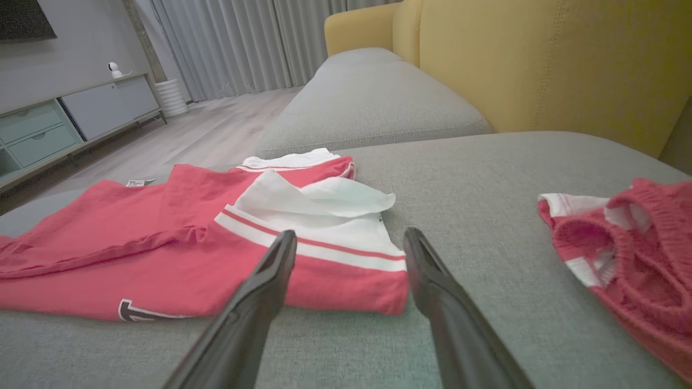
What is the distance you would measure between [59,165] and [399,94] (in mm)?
2677

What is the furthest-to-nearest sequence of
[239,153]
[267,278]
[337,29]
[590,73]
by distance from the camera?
[337,29]
[239,153]
[590,73]
[267,278]

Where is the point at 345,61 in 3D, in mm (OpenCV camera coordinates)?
(-6, -929, 1591)

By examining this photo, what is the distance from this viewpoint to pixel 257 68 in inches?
130.36

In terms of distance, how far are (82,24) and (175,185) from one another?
10.267 feet

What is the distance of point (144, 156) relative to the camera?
72.94 inches

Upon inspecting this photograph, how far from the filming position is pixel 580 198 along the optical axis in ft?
0.69

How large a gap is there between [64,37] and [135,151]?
3.546 feet

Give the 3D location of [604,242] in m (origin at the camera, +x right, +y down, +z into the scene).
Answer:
(0.159, 0.016, 0.159)

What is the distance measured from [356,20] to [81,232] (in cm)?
268.3

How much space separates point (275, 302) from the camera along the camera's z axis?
0.274 feet

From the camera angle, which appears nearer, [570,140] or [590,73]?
[570,140]

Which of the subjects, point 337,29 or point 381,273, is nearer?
point 381,273

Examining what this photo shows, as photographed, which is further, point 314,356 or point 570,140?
point 570,140

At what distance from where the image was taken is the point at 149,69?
9.008 feet

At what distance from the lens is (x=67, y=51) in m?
1.97

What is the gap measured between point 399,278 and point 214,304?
0.12 meters

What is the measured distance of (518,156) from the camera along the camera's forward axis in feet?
1.04

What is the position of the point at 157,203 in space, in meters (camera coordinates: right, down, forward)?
(-0.230, -0.015, 0.320)

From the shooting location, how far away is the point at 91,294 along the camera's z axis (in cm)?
20.4

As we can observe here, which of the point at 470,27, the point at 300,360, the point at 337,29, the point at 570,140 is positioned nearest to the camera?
the point at 300,360

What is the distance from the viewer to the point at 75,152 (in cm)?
208.3

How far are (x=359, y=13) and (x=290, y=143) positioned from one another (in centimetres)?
235.0
